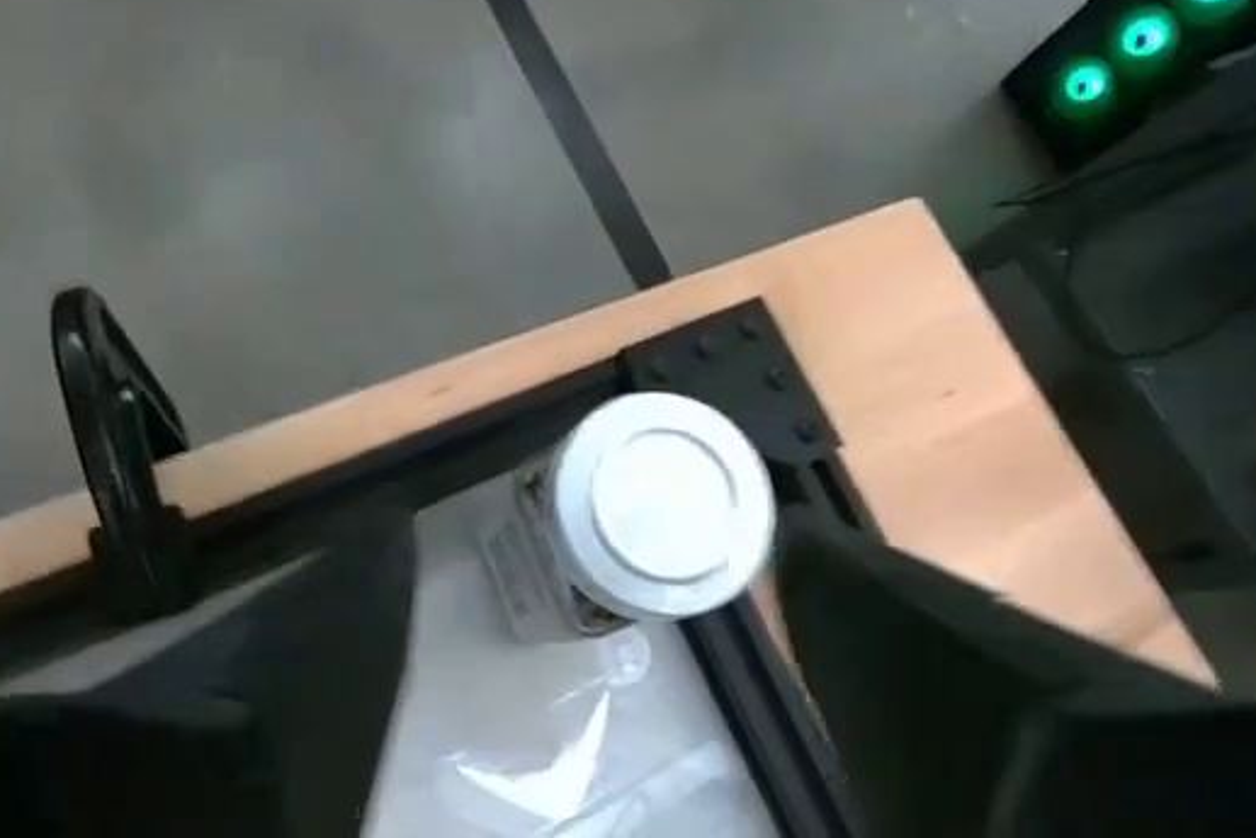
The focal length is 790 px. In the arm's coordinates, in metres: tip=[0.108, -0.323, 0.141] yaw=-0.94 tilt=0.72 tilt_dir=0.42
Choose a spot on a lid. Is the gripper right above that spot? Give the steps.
Lid: pixel (664, 494)
Spot straight below the gripper: (475, 616)
Offset right in the picture ≈ 0.023 m
Offset up in the picture ≈ 0.015 m
Picture right, in the arm's axes = (cos(yaw), sin(yaw)) = (cos(-0.94), sin(-0.94)) = (0.590, -0.808)
Picture up, in the arm's axes = (-sin(yaw), cos(yaw)) = (0.808, 0.590)
Move = offset right × picture right + offset up × picture up = 0.023 × (0.590, -0.808) + 0.015 × (0.808, 0.590) = (0.026, -0.010) m
New position = tip + move = (0.108, -0.323) + (0.026, -0.010) = (0.134, -0.333) m
Distance to move = √(0.026² + (-0.010)²) = 0.028 m
Lined up (within 0.02 m)? 0.028 ≥ 0.02, so no
